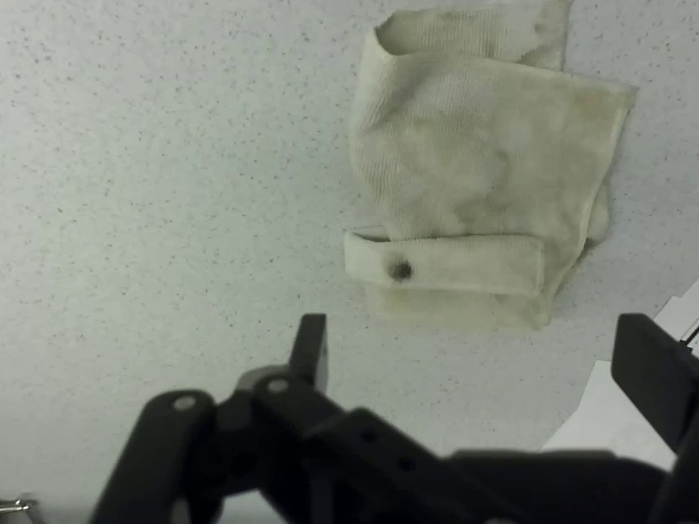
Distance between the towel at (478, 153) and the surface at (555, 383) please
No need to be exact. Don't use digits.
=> twenty-three centimetres
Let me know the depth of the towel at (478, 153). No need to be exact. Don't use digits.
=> thirty-one centimetres
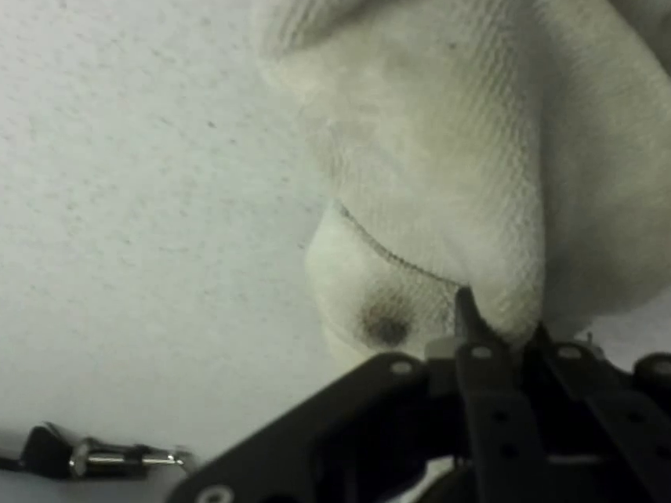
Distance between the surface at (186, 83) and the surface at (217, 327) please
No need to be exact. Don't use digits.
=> fifteen centimetres
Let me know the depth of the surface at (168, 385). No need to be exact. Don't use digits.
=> thirty-nine centimetres
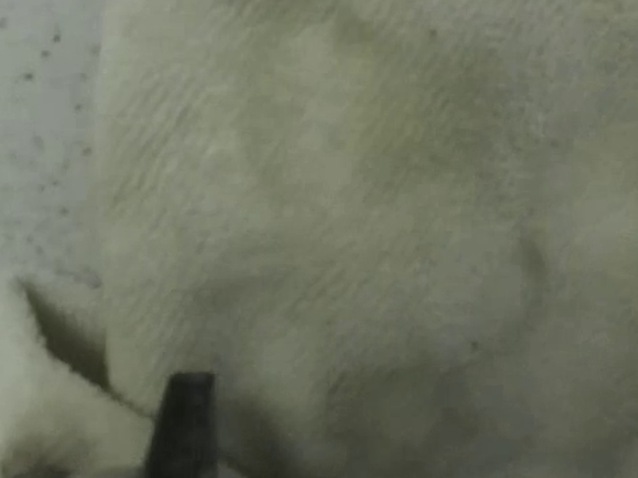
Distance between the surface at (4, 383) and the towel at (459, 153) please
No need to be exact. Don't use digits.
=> nine centimetres
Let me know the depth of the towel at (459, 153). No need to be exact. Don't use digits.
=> seventeen centimetres
